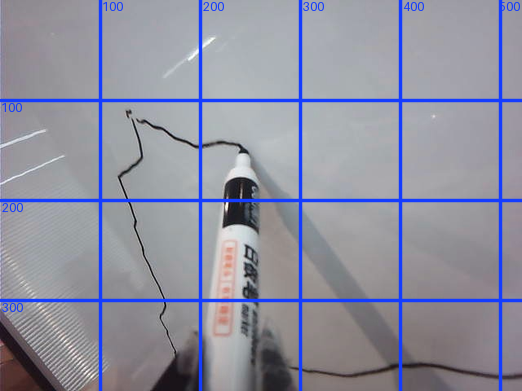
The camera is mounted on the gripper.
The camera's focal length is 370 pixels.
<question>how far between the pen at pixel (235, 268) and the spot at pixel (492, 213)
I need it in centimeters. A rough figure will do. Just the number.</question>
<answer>9</answer>
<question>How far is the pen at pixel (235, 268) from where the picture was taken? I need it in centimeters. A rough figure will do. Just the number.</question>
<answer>11</answer>
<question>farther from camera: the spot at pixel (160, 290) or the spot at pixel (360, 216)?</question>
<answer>spot at pixel (160, 290)</answer>
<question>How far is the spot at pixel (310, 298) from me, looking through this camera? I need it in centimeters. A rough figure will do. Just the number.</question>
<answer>21</answer>
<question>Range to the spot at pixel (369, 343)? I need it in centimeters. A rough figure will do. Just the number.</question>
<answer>20</answer>
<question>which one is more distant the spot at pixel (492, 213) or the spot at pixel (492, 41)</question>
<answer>spot at pixel (492, 213)</answer>
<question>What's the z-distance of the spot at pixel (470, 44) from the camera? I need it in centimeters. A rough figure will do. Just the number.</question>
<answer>11</answer>
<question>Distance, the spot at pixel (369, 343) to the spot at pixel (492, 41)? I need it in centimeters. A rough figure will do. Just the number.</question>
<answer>16</answer>
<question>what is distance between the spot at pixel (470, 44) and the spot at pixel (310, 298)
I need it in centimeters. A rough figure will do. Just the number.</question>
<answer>15</answer>
